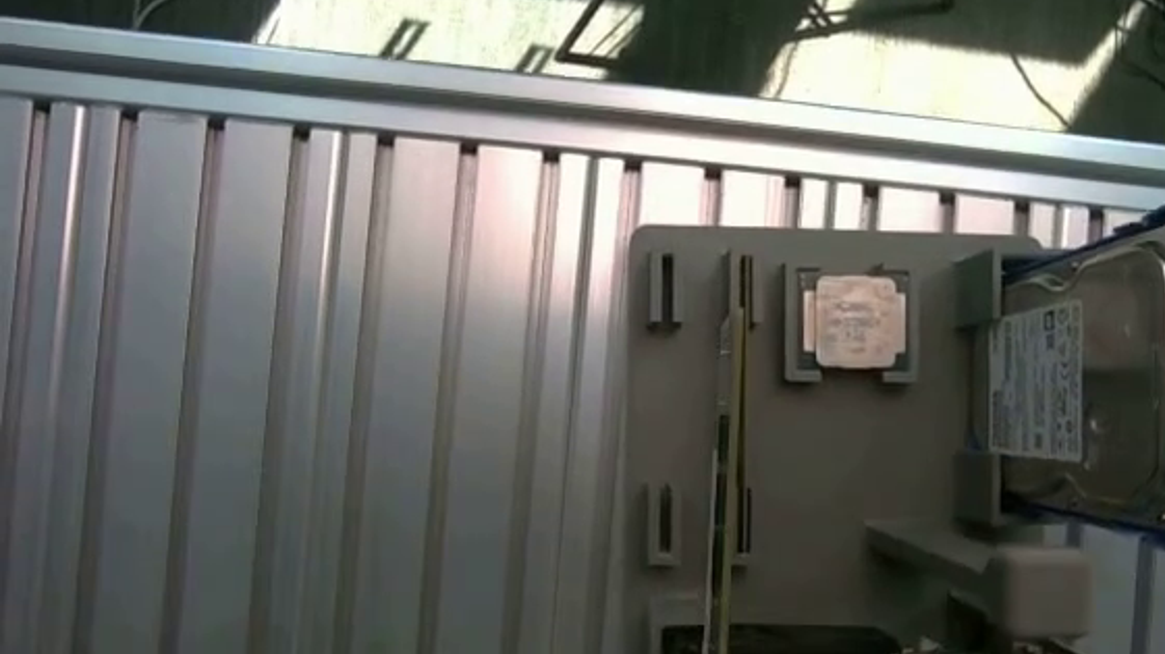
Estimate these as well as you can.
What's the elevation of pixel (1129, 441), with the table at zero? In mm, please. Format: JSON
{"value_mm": 132}
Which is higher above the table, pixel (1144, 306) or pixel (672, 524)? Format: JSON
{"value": "pixel (1144, 306)"}
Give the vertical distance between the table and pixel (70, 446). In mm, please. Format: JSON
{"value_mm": 0}
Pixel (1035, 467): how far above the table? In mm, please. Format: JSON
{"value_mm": 70}
